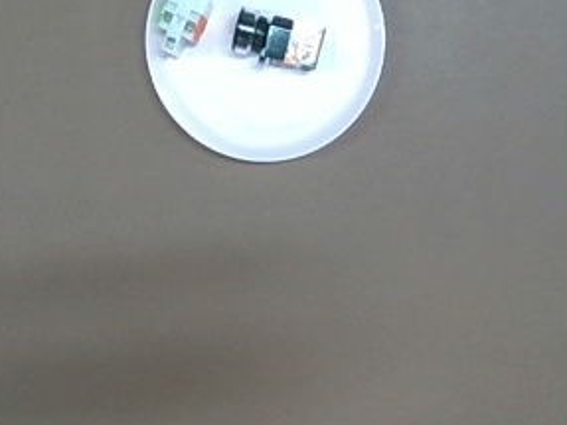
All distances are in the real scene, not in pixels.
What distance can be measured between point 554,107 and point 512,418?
0.258 m

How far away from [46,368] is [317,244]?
25.1cm

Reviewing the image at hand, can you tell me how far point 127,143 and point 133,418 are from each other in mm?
232

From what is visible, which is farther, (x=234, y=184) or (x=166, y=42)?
(x=234, y=184)

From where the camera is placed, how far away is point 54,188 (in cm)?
61.9

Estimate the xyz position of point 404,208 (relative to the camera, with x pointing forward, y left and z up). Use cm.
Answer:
(62.2, -9.7, 0.3)

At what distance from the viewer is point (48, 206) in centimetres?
62.1

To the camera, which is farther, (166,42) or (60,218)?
(60,218)

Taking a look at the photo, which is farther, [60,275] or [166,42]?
[60,275]

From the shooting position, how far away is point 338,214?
62.2 centimetres

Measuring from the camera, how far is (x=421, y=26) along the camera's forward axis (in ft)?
1.981

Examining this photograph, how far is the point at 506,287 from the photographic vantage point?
630 mm

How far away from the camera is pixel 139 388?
0.640 meters

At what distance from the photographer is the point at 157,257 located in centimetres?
62.7

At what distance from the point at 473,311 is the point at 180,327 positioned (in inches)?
9.50

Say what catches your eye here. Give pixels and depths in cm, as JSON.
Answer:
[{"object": "switch", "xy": [275, 42], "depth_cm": 58.0}, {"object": "plate", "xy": [259, 123], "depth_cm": 61.2}]

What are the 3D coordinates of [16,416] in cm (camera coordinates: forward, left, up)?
(64.3, 22.8, -17.4)

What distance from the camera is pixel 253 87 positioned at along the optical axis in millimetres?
608
